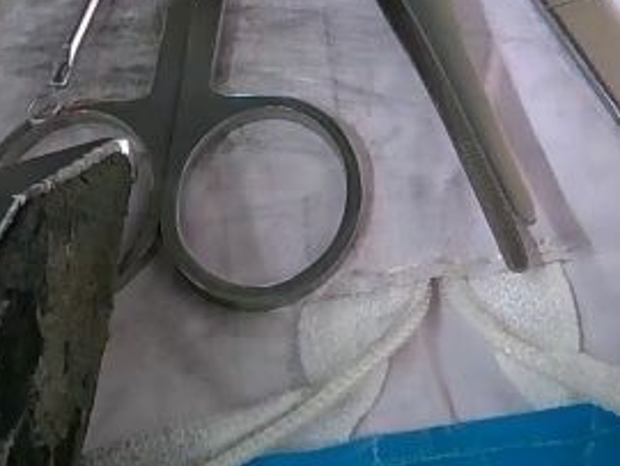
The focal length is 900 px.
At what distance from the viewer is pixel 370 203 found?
0.101 meters

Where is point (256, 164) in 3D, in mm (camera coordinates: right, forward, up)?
(-6, 105, 8)

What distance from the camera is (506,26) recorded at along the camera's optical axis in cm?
11.2

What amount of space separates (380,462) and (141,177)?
0.132 ft

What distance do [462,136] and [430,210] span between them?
0.010m

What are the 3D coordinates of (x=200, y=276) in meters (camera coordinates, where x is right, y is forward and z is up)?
(-0.011, 0.096, -0.004)

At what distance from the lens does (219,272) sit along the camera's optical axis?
9.8 centimetres

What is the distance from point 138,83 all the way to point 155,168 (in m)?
0.013

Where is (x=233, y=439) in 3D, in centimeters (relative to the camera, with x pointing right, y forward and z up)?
(-0.7, 8.6, -1.9)

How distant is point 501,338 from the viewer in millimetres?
92

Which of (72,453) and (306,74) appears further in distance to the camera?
(306,74)

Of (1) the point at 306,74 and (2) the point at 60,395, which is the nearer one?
(2) the point at 60,395

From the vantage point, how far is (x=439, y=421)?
8.9cm

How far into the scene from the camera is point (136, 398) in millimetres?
89

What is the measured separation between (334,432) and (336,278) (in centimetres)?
1.6

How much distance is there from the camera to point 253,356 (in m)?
0.092

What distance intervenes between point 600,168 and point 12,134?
6.8 centimetres

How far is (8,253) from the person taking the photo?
2.81 inches

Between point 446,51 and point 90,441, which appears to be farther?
point 446,51

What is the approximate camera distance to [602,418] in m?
0.088
